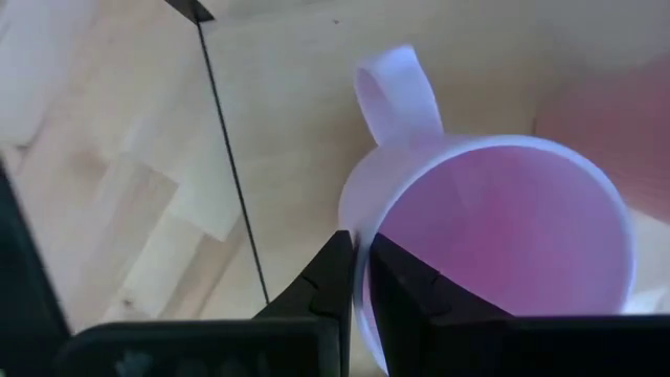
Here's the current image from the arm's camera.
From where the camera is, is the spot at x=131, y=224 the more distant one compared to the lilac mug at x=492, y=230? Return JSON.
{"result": true}
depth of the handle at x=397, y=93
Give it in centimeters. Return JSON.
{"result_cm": 12.7}
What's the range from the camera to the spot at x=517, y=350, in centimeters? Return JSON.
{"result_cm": 3.7}
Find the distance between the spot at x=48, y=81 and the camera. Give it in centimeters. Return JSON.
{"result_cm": 20.9}
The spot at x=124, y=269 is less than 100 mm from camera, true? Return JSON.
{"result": false}
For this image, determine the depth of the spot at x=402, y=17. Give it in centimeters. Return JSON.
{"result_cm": 21.4}
